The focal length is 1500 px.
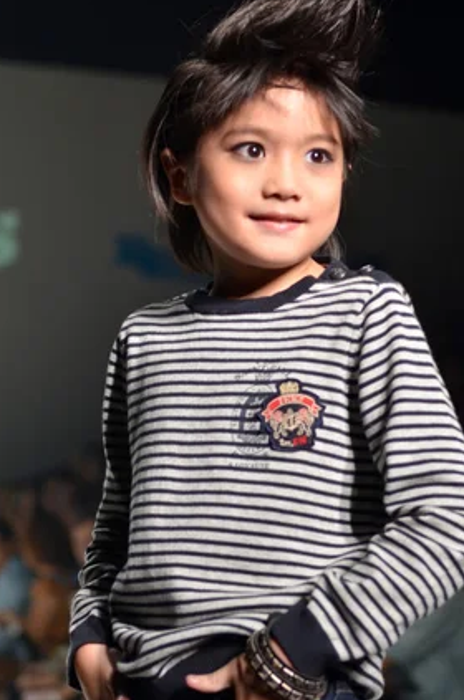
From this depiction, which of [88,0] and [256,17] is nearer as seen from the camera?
[256,17]

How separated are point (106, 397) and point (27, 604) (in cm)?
274

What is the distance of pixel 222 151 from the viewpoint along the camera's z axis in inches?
49.0

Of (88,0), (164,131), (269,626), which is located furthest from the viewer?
(88,0)

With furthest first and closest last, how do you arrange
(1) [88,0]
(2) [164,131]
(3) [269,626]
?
(1) [88,0]
(2) [164,131]
(3) [269,626]

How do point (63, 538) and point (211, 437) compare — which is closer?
point (211, 437)

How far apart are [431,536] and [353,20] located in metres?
0.45

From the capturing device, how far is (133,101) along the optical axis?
3994mm

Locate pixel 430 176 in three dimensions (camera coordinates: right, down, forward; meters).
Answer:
(0.53, -0.47, 4.00)

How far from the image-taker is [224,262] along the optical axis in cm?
130

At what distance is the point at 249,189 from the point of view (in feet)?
4.03

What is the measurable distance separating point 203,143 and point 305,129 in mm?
92

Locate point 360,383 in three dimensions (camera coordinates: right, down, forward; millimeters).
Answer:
(100, 26, 1164)

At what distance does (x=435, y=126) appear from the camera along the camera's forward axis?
3967 millimetres

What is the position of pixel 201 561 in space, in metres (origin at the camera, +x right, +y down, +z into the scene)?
(-0.02, 0.17, 1.18)

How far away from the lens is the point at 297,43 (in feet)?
4.10

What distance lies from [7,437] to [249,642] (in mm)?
3009

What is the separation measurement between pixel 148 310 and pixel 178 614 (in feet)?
0.97

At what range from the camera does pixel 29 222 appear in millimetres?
4021

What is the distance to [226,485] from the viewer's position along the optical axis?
46.8 inches

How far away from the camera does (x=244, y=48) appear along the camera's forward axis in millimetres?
1264

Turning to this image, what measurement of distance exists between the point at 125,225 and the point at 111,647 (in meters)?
2.81
